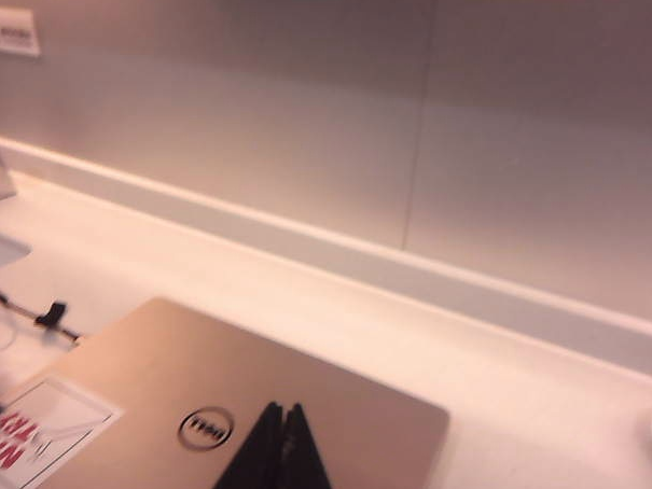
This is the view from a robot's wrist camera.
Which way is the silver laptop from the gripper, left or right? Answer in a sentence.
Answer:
For alignment with the silver laptop, the direction of travel is left.
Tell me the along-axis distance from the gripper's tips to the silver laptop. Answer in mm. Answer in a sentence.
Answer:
Measured along the approach axis, the fingertips are short of the silver laptop by 226 mm.
